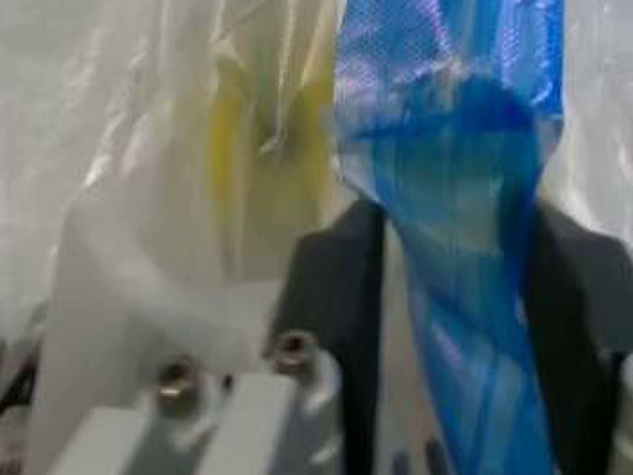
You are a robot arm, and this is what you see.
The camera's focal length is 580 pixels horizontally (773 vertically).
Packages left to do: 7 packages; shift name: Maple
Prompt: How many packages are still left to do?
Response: 7 packages

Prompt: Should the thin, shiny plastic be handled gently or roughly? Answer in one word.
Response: Gently

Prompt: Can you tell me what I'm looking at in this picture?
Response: A blurry close-up shows a shiny, translucent blue plastic piece between dark gripper-like fingers, with clear plastic and something yellow behind it.

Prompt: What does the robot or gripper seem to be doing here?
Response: Handling a plastic package

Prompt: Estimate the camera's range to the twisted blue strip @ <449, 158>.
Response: 11.2 centimeters

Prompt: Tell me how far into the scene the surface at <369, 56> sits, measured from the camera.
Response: 11.7 centimeters

